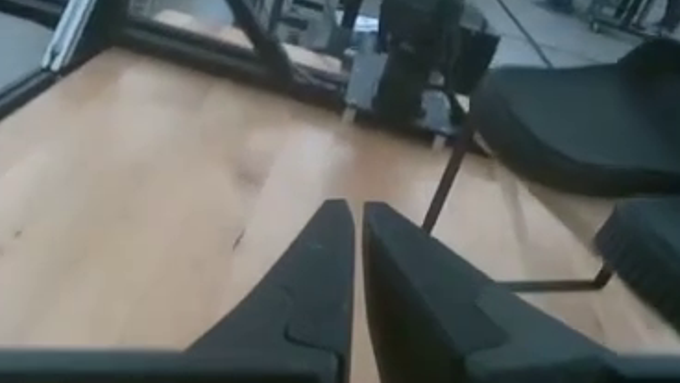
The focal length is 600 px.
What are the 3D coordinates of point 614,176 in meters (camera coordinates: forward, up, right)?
(0.306, 0.008, 0.134)

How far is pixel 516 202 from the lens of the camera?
0.637 meters

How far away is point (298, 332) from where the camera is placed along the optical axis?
63mm

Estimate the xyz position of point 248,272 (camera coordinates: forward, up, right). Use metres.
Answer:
(0.423, -0.056, -0.065)

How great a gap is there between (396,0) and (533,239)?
0.932 ft

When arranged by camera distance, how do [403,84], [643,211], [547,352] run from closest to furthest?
[547,352], [643,211], [403,84]

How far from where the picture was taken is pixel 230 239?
448 mm

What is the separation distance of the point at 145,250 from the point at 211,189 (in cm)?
9.8

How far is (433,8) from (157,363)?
0.633 meters

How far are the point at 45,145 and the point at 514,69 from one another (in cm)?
36.9

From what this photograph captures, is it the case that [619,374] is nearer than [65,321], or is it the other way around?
[619,374]

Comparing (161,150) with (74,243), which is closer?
(74,243)

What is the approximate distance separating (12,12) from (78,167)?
34.1 cm

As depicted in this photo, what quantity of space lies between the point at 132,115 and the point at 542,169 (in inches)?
15.60

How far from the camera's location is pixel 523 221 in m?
0.608

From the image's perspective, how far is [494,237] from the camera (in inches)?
22.20

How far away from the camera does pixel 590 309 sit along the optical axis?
0.512m

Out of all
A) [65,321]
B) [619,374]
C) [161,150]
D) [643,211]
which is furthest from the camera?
[161,150]

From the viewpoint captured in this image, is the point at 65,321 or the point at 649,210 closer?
the point at 649,210

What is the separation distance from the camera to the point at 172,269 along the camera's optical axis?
15.85 inches

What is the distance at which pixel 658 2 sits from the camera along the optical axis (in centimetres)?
468.5

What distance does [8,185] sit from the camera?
42.2 centimetres

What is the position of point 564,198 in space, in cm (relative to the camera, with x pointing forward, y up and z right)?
(31.4, -0.3, 11.2)
